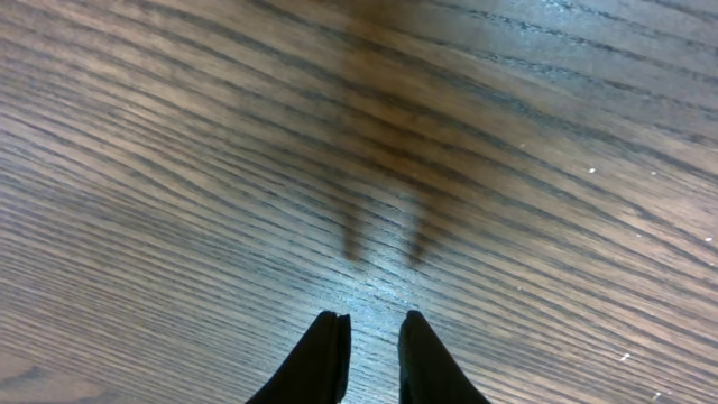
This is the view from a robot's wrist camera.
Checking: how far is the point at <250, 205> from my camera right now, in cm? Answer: 10.8 cm or so.
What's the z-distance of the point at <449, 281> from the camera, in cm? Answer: The camera is 11.0 cm from the point at <449, 281>.
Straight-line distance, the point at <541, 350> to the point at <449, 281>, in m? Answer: Around 0.040 m, point to point.
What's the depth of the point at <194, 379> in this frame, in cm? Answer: Looks like 14.1 cm.
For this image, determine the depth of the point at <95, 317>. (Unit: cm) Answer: Depth: 13.4 cm.
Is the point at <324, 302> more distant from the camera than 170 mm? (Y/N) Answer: N
